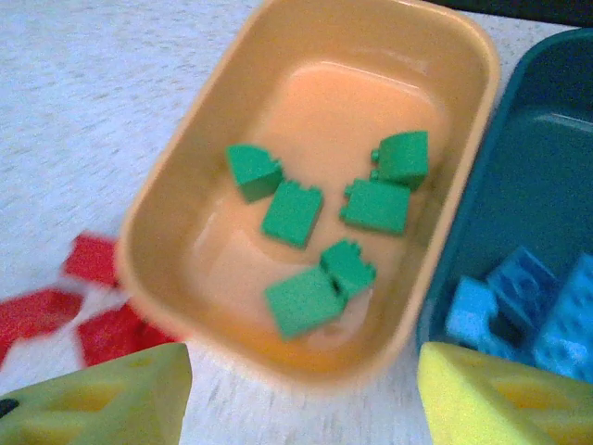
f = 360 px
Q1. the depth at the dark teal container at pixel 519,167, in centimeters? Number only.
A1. 25.2

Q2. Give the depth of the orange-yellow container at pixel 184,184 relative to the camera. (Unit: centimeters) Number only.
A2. 23.3

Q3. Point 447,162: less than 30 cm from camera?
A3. yes

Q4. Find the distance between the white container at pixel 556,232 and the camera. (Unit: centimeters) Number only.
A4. white container not found

